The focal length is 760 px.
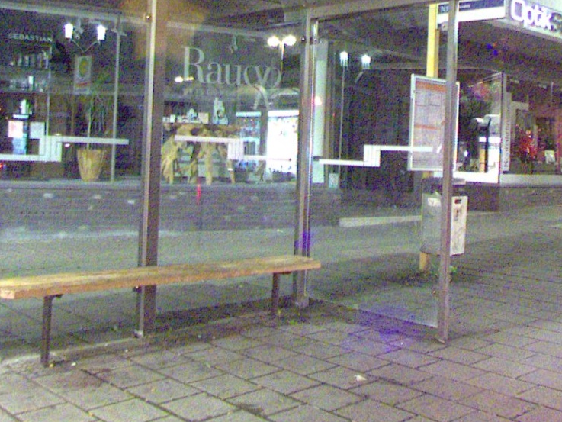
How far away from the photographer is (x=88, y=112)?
61.3 feet

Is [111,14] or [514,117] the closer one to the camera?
[111,14]

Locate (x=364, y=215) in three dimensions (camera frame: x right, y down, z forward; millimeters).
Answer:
(1213, 49, 11307)

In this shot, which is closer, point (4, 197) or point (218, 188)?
point (4, 197)

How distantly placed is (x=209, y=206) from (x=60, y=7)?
3.12 meters

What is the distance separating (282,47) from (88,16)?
4271 mm

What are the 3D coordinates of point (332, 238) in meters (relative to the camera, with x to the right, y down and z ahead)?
(0.63, 0.32, 9.71)

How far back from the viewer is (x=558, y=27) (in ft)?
41.2

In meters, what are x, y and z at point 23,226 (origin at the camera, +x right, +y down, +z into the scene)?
(-3.09, 0.17, 8.90)

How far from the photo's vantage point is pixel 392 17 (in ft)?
37.7

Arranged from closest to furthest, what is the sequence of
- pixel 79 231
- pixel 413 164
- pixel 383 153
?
pixel 383 153 → pixel 413 164 → pixel 79 231

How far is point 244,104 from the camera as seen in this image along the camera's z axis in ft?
49.1

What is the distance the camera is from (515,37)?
13.2 m

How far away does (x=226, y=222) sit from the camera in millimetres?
10115

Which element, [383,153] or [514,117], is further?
[514,117]

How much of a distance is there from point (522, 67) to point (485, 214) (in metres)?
3.08

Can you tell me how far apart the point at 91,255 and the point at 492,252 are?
15.1 ft

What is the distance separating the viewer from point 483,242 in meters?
9.83

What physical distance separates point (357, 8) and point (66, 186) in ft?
15.9

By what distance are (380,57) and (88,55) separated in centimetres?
845

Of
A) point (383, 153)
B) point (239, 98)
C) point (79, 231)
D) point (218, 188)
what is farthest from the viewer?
point (239, 98)

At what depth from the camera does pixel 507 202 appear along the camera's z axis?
14.3 meters

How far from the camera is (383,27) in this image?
11345 millimetres
